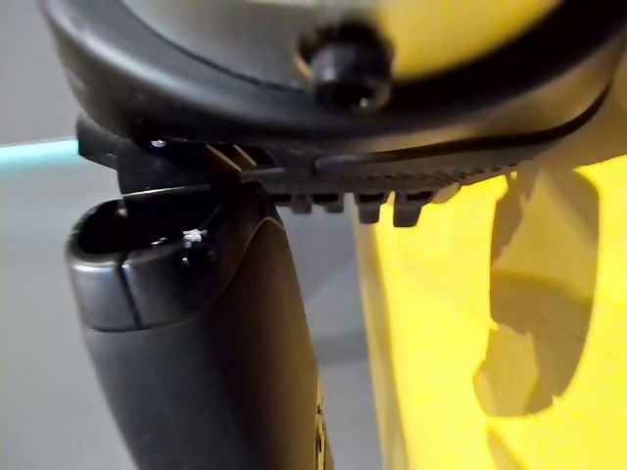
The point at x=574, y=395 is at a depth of 3.0 inches.
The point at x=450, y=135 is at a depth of 2.7 inches.
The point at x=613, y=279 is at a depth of 3.7 inches.
